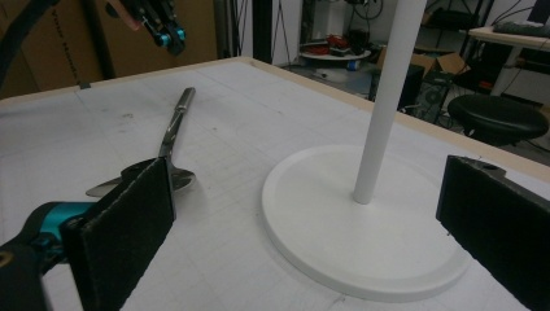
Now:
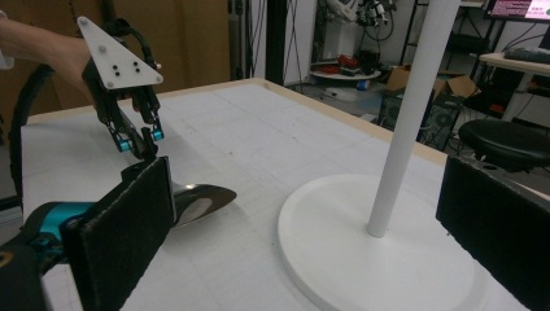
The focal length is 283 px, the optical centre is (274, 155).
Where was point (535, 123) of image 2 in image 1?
[522, 98]
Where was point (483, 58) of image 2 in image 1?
[472, 33]
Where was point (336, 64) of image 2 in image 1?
[326, 44]
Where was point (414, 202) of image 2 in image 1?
[400, 170]
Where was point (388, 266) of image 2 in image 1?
[373, 231]
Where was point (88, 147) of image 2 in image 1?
[65, 127]
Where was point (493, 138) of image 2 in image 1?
[481, 112]
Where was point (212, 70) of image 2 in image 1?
[198, 53]
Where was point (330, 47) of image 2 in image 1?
[319, 27]
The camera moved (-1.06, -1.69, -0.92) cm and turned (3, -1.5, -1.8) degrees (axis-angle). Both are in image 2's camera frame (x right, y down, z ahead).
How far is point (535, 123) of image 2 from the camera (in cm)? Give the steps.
In image 1: (522, 98)
Lens distortion: small
Without the rotation = (522, 98) rotated by (-3, 1.5, 1.8) degrees = (535, 120)
Shift in y = 120 - 123 = -3 px, too small to triangulate
Depth by eye: about 162.6 cm
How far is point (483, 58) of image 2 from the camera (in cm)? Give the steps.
In image 1: (472, 33)
Lens distortion: small
Without the rotation = (472, 33) rotated by (-3, 1.5, 1.8) degrees = (483, 54)
Shift in y = 54 - 58 = -4 px, too small to triangulate
Depth by eye: about 137.1 cm
